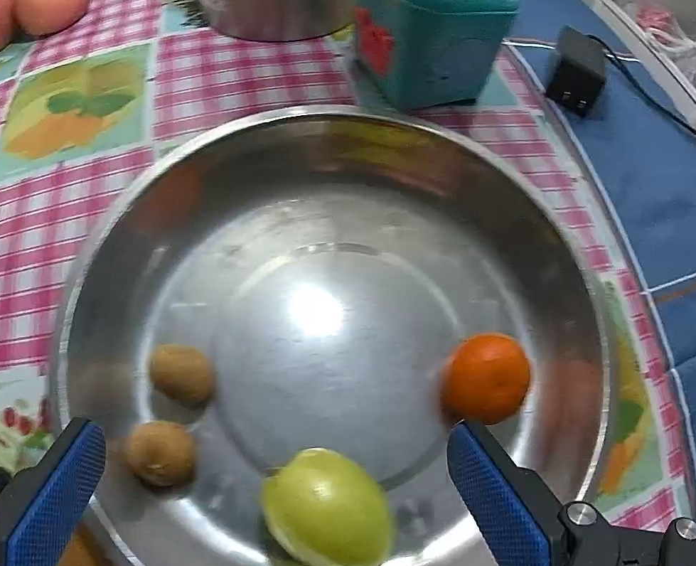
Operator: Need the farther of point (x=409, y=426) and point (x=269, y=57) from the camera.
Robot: point (x=269, y=57)
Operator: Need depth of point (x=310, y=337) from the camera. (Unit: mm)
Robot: 188 mm
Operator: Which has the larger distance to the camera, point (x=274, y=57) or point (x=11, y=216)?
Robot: point (x=274, y=57)
